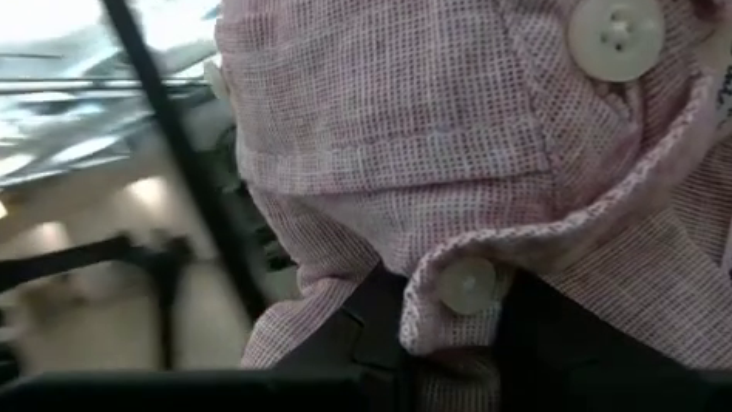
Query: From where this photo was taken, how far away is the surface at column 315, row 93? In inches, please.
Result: 3.6 in
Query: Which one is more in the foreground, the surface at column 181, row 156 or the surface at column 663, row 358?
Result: The surface at column 663, row 358
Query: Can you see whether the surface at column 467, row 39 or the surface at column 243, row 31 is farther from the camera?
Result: The surface at column 243, row 31
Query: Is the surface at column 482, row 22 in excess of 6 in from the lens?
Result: No
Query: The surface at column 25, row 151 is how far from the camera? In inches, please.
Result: 173.0 in
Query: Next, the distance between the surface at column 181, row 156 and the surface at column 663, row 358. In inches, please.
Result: 29.6 in
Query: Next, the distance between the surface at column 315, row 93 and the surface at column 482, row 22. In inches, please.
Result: 1.3 in
